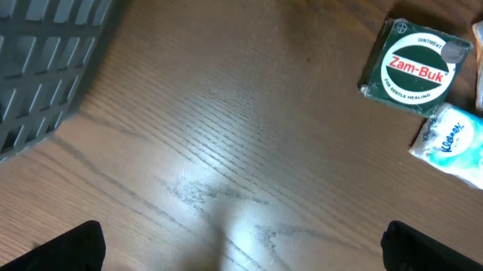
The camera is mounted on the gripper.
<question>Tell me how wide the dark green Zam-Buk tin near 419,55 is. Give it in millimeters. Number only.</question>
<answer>66</answer>
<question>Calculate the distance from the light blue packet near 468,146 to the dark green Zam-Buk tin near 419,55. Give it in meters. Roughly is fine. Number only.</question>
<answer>0.08</answer>
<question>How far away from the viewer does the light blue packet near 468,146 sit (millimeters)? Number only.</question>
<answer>233</answer>
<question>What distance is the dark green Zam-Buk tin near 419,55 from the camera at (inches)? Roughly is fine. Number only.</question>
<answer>9</answer>
